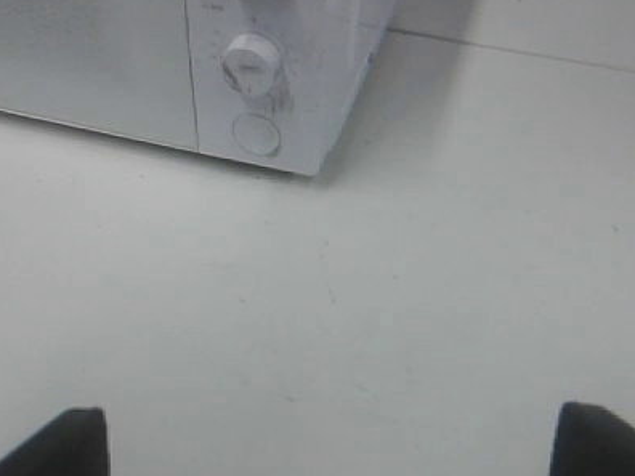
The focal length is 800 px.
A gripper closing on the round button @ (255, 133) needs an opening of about 35 millimeters.
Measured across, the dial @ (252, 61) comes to 37 millimeters.
